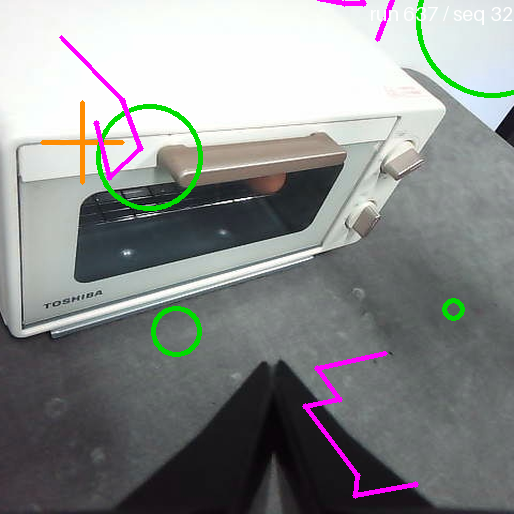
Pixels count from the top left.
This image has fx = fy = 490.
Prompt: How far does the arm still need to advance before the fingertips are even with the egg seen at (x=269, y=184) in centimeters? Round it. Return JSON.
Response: {"result_cm": 30}

